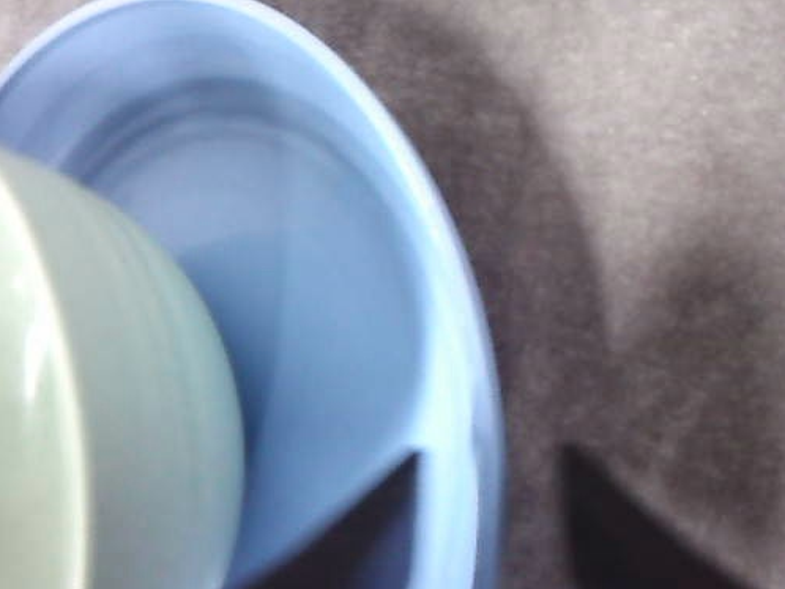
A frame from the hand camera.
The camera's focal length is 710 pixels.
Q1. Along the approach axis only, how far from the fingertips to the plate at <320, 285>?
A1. I'd say 0.047 metres.

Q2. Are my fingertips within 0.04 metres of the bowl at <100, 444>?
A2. No.

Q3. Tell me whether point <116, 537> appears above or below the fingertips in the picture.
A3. In the picture, point <116, 537> is below the fingertips.

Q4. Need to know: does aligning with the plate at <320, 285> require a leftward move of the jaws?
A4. Yes.

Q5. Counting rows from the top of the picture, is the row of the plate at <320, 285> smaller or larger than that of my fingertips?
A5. The row number is smaller for the plate at <320, 285>.

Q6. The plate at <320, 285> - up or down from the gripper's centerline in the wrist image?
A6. Move up in the image.

